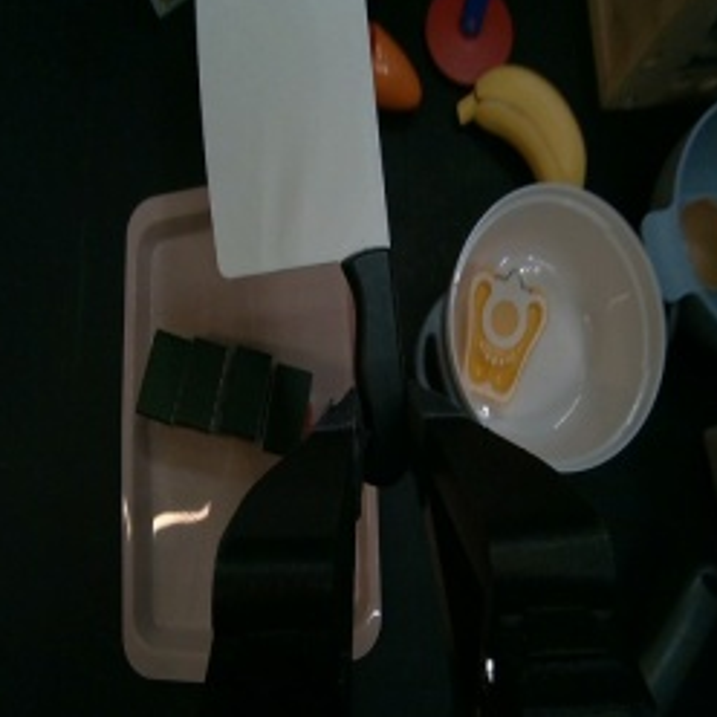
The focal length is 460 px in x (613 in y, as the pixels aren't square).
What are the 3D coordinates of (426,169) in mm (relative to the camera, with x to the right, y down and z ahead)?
(48, -99, 317)

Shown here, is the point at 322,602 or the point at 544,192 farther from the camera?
the point at 544,192

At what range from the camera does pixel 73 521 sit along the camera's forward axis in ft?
0.908

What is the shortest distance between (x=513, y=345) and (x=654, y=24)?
6.61 inches

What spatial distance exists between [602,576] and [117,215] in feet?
1.080

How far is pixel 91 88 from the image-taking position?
326mm

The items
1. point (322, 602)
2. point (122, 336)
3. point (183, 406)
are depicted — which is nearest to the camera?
point (322, 602)

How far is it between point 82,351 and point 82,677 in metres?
0.148

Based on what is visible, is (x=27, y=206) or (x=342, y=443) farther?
(x=27, y=206)

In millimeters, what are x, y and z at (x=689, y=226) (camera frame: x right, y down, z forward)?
(205, -61, 277)

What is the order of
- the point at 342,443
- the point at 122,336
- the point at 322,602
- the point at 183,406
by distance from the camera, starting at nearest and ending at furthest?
the point at 322,602 → the point at 342,443 → the point at 183,406 → the point at 122,336

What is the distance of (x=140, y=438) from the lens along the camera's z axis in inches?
10.94

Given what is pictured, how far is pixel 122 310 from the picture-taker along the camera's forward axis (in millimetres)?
298

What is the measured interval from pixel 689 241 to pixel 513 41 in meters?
0.162

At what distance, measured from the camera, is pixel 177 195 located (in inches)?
11.52

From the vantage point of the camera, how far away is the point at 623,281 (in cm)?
25.4

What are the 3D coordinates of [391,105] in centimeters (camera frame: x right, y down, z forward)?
(2.3, -12.9, 30.7)

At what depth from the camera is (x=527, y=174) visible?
1.039ft

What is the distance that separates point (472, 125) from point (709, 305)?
0.558 feet

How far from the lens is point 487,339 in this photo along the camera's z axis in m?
0.270

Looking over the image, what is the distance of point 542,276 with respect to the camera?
0.277 metres

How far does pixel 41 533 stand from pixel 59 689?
0.224 feet

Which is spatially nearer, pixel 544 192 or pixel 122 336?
pixel 544 192
